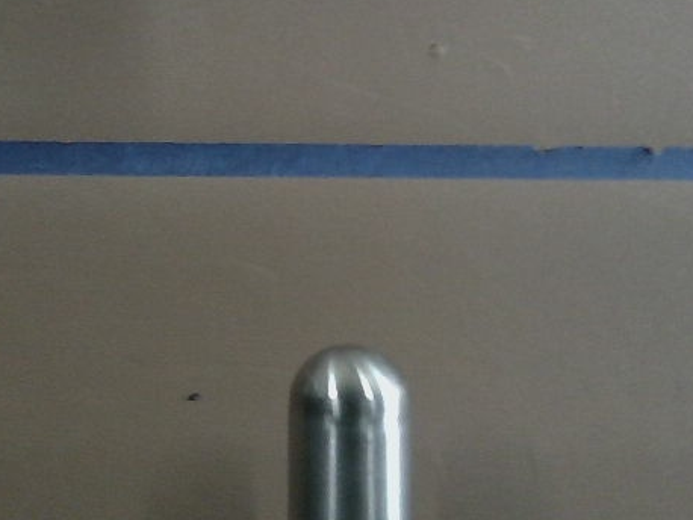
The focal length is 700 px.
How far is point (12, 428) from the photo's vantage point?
7.51 inches

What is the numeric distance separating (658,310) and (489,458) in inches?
2.46

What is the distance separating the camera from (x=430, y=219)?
0.200 m

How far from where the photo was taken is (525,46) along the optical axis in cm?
20.4

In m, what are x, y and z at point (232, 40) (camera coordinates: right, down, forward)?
(-0.033, -0.064, 0.200)

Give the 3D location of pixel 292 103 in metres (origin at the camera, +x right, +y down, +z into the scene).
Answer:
(-0.015, -0.045, 0.200)

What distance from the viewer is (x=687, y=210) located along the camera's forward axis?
0.204 m

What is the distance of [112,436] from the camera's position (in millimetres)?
192

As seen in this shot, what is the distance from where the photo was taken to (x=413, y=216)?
0.656ft

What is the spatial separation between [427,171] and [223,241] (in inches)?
2.41

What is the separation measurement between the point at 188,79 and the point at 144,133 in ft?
0.066

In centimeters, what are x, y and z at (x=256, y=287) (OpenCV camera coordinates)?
(-2.5, 0.8, 19.7)

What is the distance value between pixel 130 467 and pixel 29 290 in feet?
0.187

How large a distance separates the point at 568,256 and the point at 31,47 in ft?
0.541

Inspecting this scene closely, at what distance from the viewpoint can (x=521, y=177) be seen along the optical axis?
20.2cm

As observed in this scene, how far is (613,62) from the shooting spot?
0.673 feet

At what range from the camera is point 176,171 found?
0.648 feet

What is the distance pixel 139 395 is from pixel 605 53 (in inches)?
6.45
